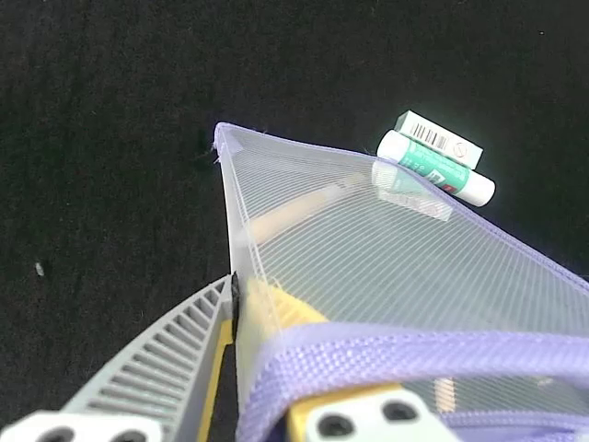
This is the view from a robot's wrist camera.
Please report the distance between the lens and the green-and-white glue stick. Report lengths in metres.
0.291 m
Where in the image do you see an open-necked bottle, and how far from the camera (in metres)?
Open-necked bottle not visible
